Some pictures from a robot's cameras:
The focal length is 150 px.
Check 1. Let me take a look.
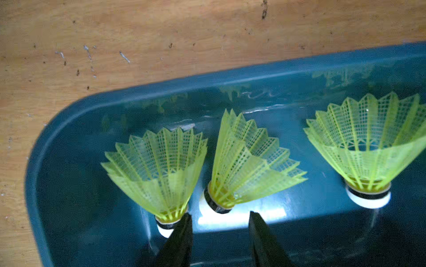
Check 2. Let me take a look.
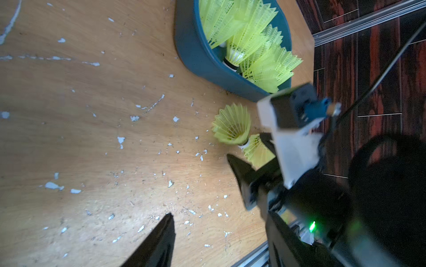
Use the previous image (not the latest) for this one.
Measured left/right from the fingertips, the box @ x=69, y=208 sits 3.1 in to the left.
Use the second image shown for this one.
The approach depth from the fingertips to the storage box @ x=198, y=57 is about 5.1 in.
